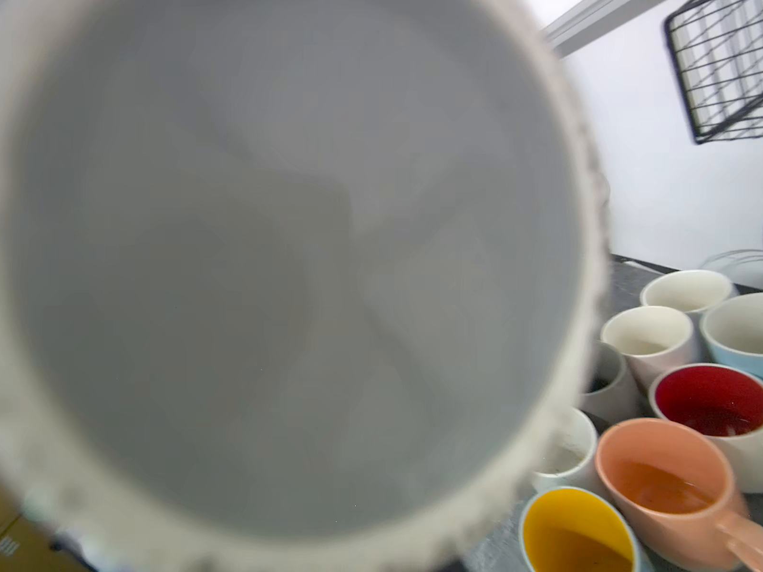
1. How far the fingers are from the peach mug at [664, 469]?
0.404 meters
